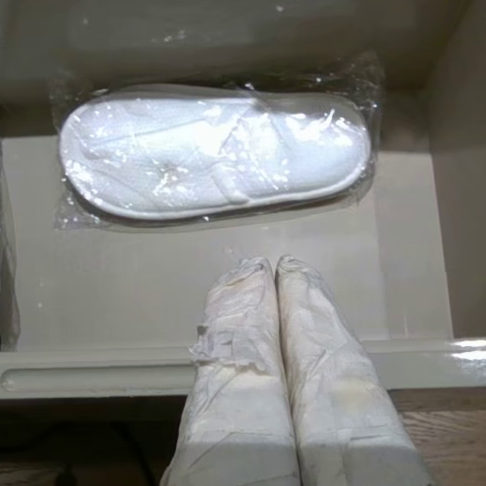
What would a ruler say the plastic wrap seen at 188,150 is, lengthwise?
11.4 inches.

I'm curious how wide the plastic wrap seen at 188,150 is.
5.3 inches.

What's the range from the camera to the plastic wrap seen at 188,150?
19.9 inches.

